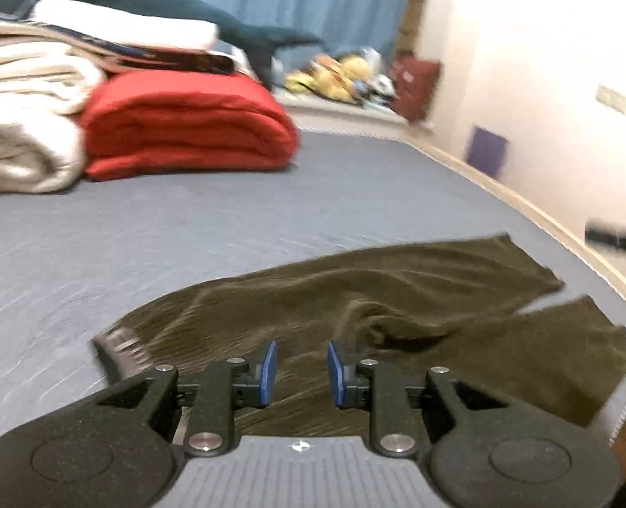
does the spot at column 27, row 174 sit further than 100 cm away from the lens no
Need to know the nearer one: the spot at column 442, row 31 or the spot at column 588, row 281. spot at column 588, row 281
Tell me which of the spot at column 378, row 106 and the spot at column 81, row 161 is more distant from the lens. spot at column 378, row 106
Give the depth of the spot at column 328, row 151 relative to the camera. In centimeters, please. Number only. 124
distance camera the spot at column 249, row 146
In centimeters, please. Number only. 84
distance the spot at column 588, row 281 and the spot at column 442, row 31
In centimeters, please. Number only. 162
